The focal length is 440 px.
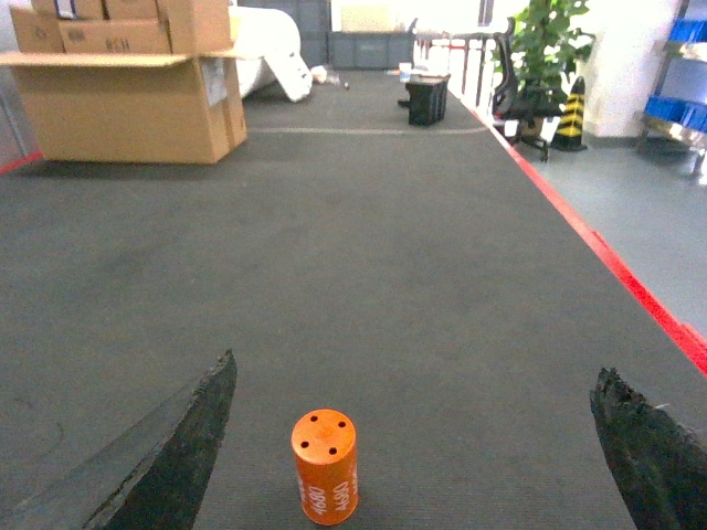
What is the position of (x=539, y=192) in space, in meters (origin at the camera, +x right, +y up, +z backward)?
(0.384, 0.178, -0.950)

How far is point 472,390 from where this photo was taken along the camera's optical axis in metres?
0.454

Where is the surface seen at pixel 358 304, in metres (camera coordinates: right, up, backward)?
(-0.003, -0.038, -0.588)

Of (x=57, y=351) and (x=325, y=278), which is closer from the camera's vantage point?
(x=57, y=351)

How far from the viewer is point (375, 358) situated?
0.496m

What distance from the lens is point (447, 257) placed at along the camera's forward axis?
705 millimetres

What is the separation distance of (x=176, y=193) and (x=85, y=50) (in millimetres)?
433

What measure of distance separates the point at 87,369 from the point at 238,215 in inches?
16.88

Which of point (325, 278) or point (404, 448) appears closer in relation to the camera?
point (404, 448)

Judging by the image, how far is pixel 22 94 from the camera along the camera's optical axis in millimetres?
1054

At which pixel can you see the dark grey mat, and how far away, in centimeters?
[365,254], 71.2 centimeters

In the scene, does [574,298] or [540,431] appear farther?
[574,298]

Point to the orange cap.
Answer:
[326,465]

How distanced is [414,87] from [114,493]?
1512 mm

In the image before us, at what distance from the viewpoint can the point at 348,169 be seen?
1.082 m

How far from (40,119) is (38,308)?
0.751 m

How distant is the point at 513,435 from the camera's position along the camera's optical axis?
0.405 m

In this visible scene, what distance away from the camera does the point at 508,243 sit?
750mm

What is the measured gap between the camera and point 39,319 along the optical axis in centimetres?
56.0
